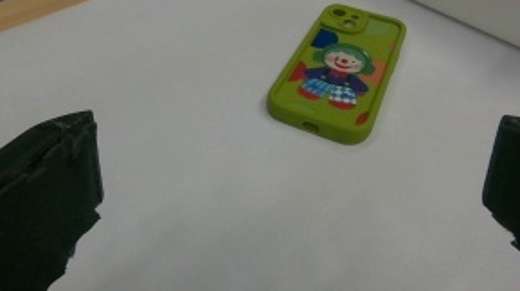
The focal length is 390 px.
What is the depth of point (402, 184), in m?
0.239
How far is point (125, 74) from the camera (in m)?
0.307
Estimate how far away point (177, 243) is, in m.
0.211
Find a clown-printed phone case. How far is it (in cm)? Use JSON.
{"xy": [328, 90], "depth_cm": 28.2}
